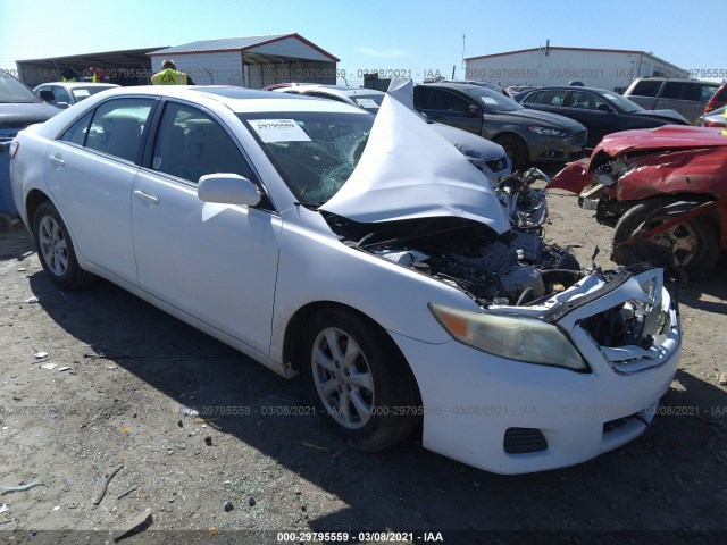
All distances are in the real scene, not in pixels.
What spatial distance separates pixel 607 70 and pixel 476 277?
41153 millimetres

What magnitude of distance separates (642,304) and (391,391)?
146 centimetres

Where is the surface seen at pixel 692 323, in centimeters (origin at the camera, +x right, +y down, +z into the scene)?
(253, 39, 425)

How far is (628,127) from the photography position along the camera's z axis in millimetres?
11594

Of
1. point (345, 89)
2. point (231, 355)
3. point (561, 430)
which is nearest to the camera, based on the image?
point (561, 430)

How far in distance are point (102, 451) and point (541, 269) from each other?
95.8 inches

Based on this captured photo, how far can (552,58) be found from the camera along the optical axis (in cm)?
3984

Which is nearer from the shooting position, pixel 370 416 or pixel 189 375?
pixel 370 416

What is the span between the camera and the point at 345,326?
8.32ft

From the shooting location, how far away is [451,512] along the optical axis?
238 cm

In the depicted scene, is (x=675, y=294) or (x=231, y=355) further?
(x=231, y=355)

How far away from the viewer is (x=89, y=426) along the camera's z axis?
9.56 feet

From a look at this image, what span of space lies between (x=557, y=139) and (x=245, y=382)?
8.34 meters

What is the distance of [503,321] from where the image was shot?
2221mm

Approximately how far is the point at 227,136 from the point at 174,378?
4.88ft

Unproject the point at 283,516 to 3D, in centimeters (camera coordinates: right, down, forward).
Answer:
(-34, 104, 235)

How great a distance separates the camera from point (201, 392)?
324 centimetres

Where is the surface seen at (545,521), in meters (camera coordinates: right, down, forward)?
(0.77, 1.06, 2.34)

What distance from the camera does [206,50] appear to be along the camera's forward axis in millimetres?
26750

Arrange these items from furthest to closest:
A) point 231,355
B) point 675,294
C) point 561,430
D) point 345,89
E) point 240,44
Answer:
point 240,44, point 345,89, point 231,355, point 675,294, point 561,430

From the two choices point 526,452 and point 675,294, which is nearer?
point 526,452

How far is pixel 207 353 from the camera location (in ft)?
12.0

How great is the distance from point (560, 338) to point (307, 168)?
163 centimetres
